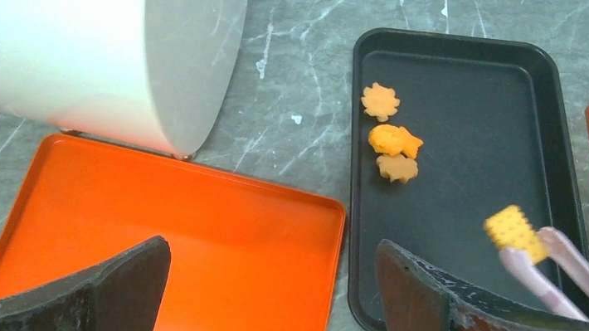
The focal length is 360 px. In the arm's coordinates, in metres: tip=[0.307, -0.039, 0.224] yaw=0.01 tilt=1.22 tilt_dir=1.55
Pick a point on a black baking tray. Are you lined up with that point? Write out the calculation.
Black baking tray: pixel (475, 86)
Going straight down, the gripper lands at: (261, 289)
Gap right in the image ≈ 0.250 m
Gap up in the image ≈ 0.243 m
Image right, in the arm's axes = (cos(yaw), sin(yaw)) = (cos(0.01), sin(0.01)) = (1.000, 0.010)
Image up, in the arm's axes = (-sin(yaw), cos(yaw)) = (-0.010, 1.000)
Move = gap right × image right + gap up × image up = 0.250 × (1.000, 0.010) + 0.243 × (-0.010, 1.000) = (0.248, 0.245) m
New position = tip + move = (0.307, -0.039) + (0.248, 0.245) = (0.555, 0.206) m
Length of the move = √(0.248² + 0.245²) = 0.349 m
Lined up (within 0.02 m)? 0.349 ≥ 0.02, so no
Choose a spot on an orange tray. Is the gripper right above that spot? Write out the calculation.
Orange tray: pixel (109, 195)
Going straight down, the gripper lands at: (261, 289)
Gap right in the image ≈ -0.159 m
Gap up in the image ≈ 0.091 m
Image right, in the arm's axes = (cos(yaw), sin(yaw)) = (cos(0.01), sin(0.01)) = (1.000, 0.010)
Image up, in the arm's axes = (-sin(yaw), cos(yaw)) = (-0.010, 1.000)
Move = gap right × image right + gap up × image up = -0.159 × (1.000, 0.010) + 0.091 × (-0.010, 1.000) = (-0.160, 0.089) m
New position = tip + move = (0.307, -0.039) + (-0.160, 0.089) = (0.147, 0.050) m
Length of the move = √((-0.160)² + 0.089²) = 0.183 m
Lined up (within 0.02 m)? 0.183 ≥ 0.02, so no
